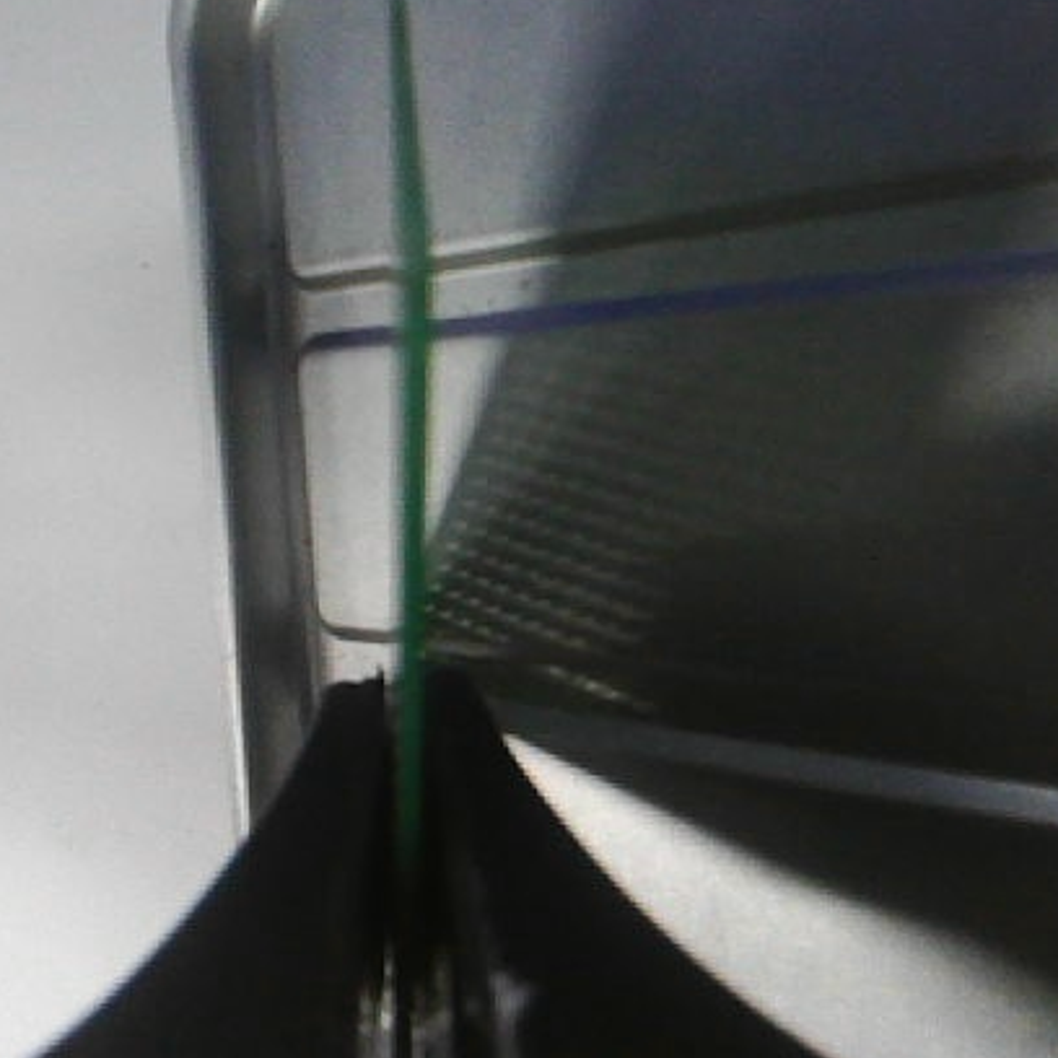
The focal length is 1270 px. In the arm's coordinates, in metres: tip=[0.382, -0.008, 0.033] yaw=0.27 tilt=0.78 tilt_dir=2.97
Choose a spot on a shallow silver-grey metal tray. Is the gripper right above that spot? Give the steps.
Shallow silver-grey metal tray: at (818, 133)
Spot straight below the gripper: (575, 713)
Offset right in the picture ≈ 0.027 m
Offset up in the picture ≈ 0.057 m
Picture right, in the arm's axes = (cos(yaw), sin(yaw)) = (cos(0.27), sin(0.27)) = (0.964, 0.267)
Picture up, in the arm's axes = (-sin(yaw), cos(yaw)) = (-0.267, 0.964)
Move = offset right × picture right + offset up × picture up = 0.027 × (0.964, 0.267) + 0.057 × (-0.267, 0.964) = (0.011, 0.062) m
Goal = tip + move = (0.382, -0.008) + (0.011, 0.062) = (0.393, 0.054) m
Distance to move = √(0.011² + 0.062²) = 0.063 m
Lined up (within 0.02 m)? 0.063 ≥ 0.02, so no
